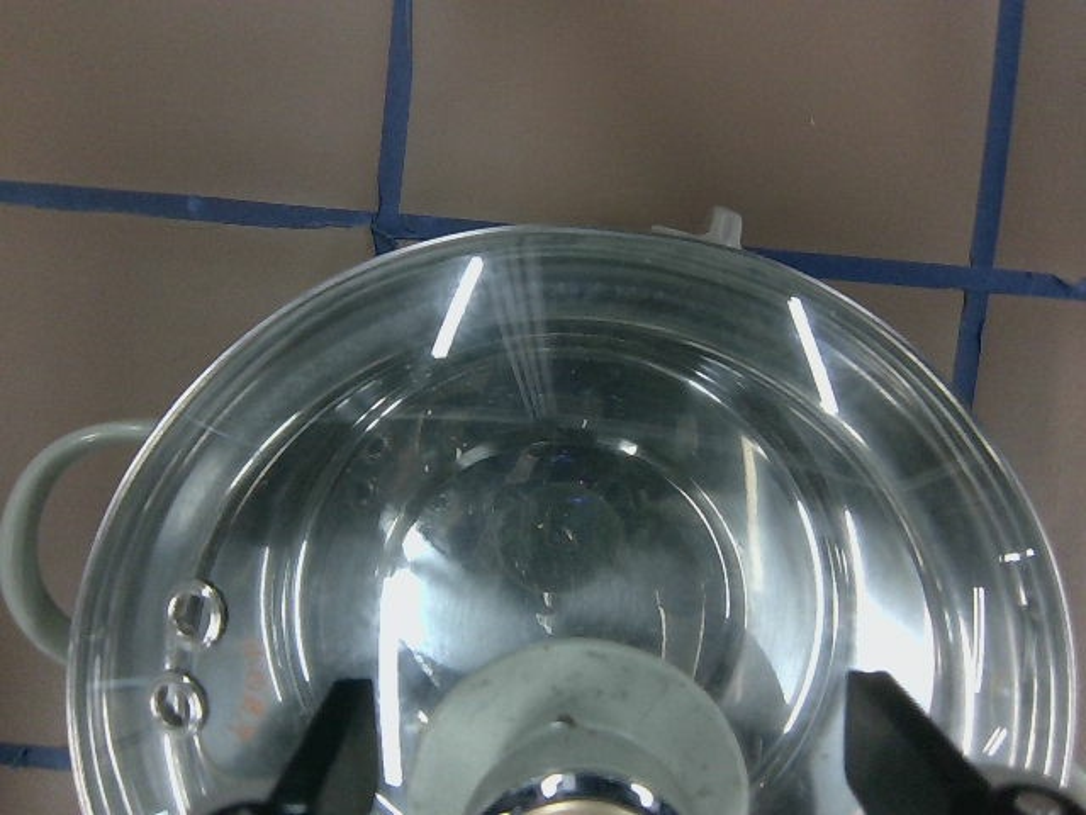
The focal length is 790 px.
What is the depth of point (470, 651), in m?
0.24
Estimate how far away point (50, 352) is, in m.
0.32
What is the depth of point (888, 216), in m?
0.31
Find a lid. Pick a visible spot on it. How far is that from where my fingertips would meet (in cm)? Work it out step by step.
Where the fingertips would meet: at (604, 693), depth ≈ 16.0 cm
Lid: at (506, 440), depth ≈ 24.0 cm
Forward = object depth − fingertip depth = 24.0 − 16.0 = 8.0 cm
Right of the fingertips ≈ -2.4 cm
Down from the fingertips ≈ -4.8 cm
Total distance = √(forward² + right² + down²) = √(8.0² + (-2.4)² + (-4.8)²) = 9.6 cm
